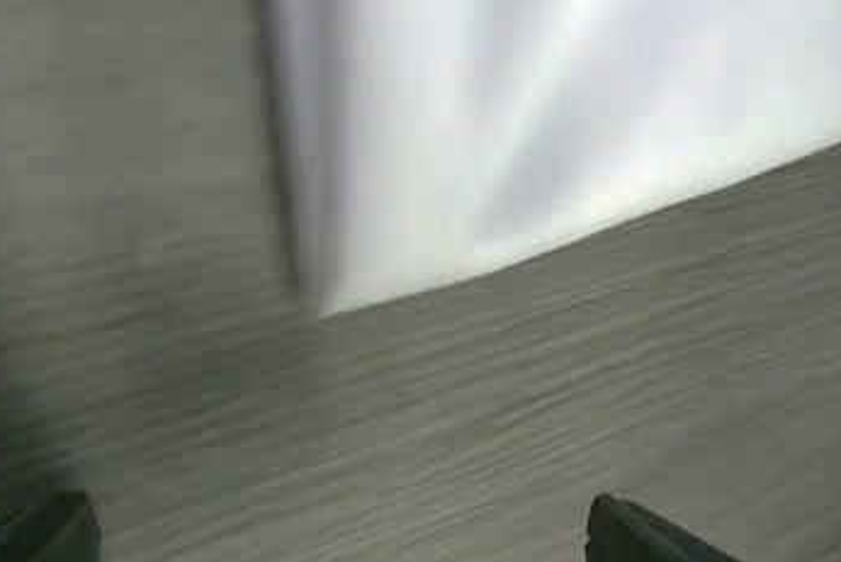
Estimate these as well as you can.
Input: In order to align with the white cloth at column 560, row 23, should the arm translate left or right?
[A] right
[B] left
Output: [A]
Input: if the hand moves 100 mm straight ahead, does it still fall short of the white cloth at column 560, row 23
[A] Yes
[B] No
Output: [B]
